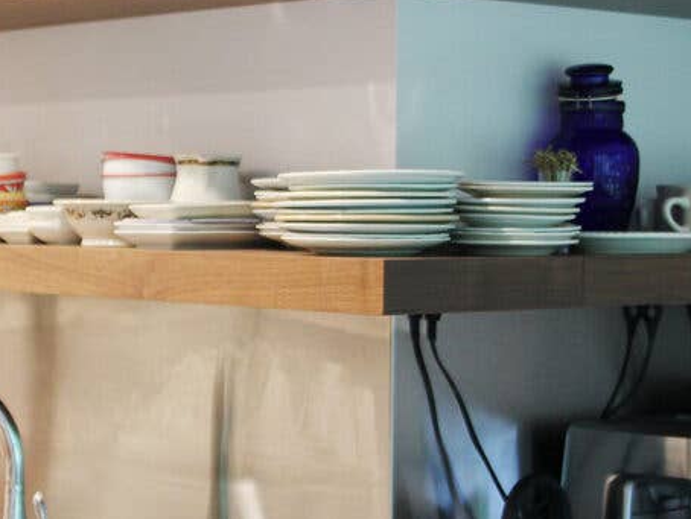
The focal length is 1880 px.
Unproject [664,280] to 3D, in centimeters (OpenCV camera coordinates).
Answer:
(38, 3, 232)

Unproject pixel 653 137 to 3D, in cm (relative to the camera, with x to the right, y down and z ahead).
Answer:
(43, -17, 272)

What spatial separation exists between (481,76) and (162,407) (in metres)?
0.70

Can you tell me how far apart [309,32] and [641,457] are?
27.6 inches

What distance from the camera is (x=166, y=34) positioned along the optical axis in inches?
107

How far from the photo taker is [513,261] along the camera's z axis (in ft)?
7.01

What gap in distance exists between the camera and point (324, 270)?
2057 millimetres

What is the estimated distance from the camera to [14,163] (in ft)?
8.74

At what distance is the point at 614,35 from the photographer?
2.65m

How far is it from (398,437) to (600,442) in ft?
0.93

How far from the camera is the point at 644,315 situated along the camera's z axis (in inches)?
109

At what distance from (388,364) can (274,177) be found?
278 mm

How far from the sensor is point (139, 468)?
2.81m

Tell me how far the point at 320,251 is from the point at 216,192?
10.8 inches

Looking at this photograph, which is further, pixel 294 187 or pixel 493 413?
pixel 493 413

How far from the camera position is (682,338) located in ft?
9.31

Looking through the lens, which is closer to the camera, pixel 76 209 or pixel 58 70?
pixel 76 209

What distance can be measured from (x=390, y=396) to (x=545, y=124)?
0.44 metres

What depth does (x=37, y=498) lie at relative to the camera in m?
2.68

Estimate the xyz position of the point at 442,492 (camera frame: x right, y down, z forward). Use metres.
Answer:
(0.13, 0.30, 2.47)
